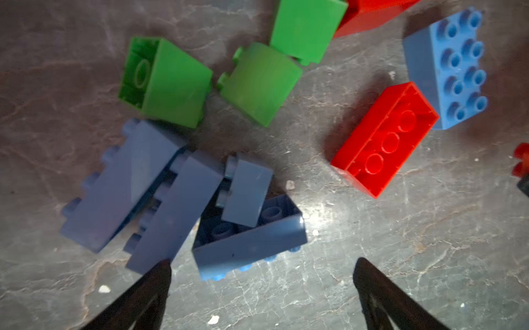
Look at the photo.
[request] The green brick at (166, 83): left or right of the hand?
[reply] To grasp the green brick at (166, 83), the jaws have to slide left.
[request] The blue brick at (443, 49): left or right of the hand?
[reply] To grasp the blue brick at (443, 49), the jaws have to slide right.
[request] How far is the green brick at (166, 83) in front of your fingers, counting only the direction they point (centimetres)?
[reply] Projected onto the approach axis, the distance from the fingertips to the green brick at (166, 83) comes to 3.1 centimetres.
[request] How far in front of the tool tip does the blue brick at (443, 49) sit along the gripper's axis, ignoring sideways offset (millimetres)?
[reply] The forward distance from the fingertips along the gripper's pointing direction to the blue brick at (443, 49) is 70 millimetres.
